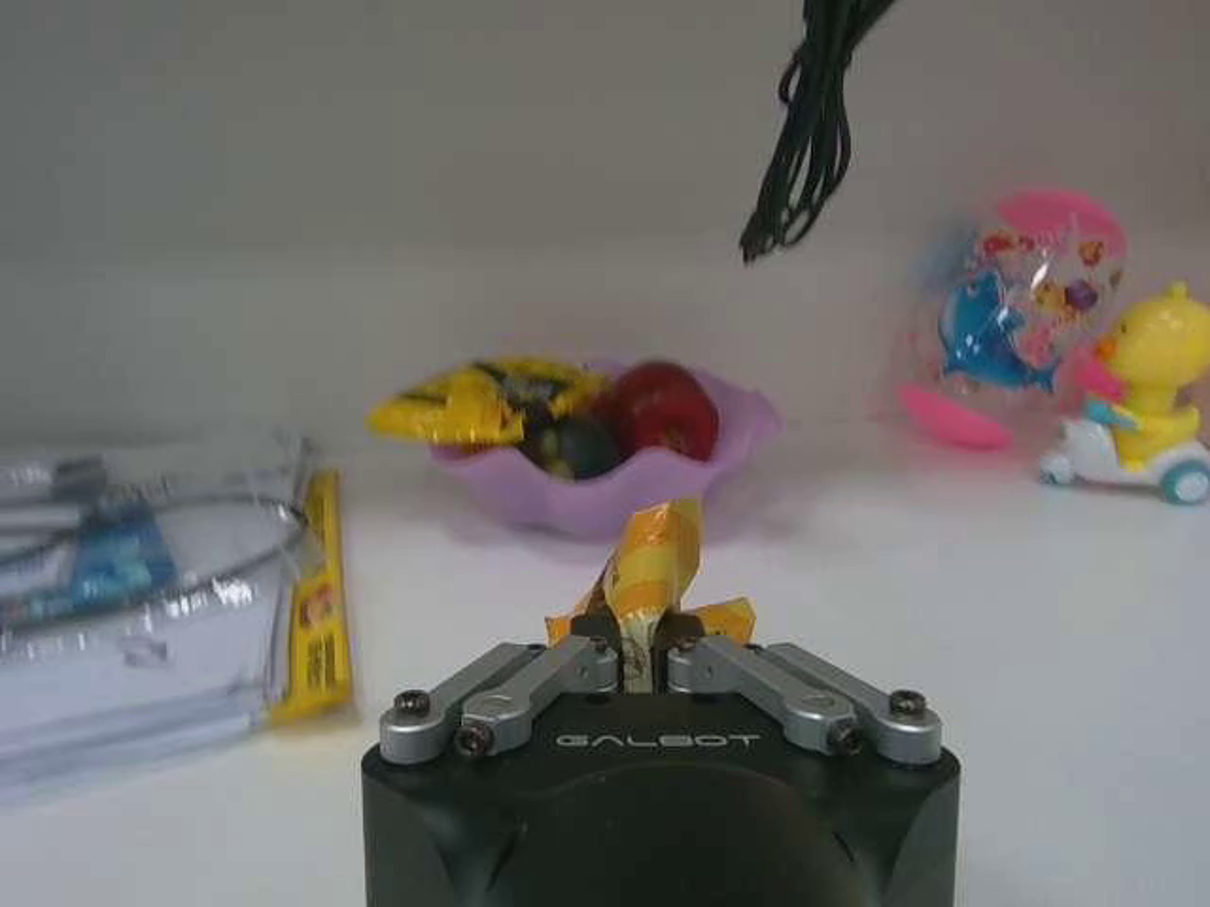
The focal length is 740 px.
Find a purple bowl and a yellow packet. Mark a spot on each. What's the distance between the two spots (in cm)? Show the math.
Purple bowl: pixel (505, 482), depth ~ 37.2 cm
Yellow packet: pixel (481, 401), depth ~ 38.5 cm
Offset in the image plane ~ 4.4 cm
Depth offset = 38.5 - 37.2 = 1.3 cm
Straight-line distance = sqrt(offset in the image plane**2 + depth offset**2) = sqrt(4.4**2 + 1.3**2) = 4.6 cm
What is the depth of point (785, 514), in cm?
42.8
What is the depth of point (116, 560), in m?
0.328
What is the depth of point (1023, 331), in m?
0.466
